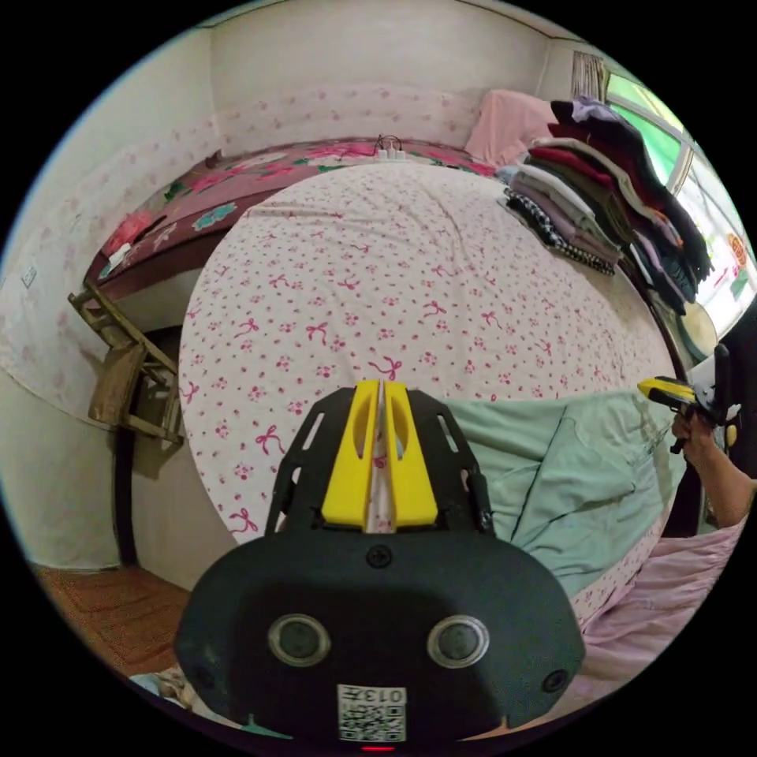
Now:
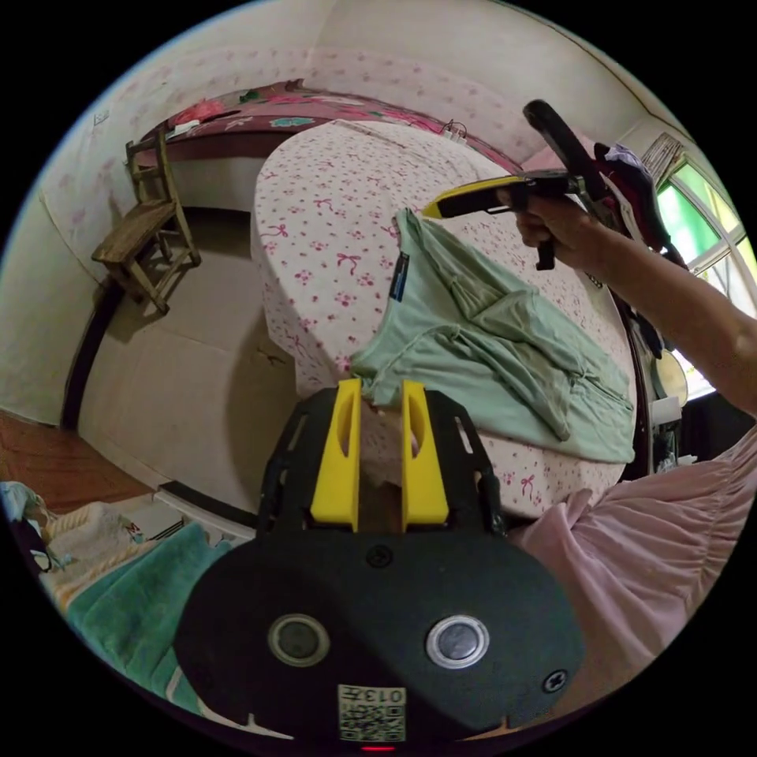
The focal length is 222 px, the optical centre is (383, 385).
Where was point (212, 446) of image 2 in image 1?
hidden
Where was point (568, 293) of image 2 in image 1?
[598, 339]
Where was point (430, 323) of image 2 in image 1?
hidden
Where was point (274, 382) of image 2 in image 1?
hidden
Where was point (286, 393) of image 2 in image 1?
hidden
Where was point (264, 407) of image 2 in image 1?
hidden
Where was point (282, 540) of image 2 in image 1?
on the gripper
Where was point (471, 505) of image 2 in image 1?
on the gripper
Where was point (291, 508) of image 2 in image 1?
on the gripper
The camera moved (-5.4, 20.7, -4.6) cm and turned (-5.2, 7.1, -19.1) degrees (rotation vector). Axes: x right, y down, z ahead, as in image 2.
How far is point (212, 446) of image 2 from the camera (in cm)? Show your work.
Same point in image 1: hidden, so can't triangulate
Depth by eye ≈ 68.7 cm
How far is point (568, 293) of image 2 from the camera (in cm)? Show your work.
Same point in image 1: (598, 339)
Lens distortion: too large to triangulate
Depth by eye ≈ 34.8 cm
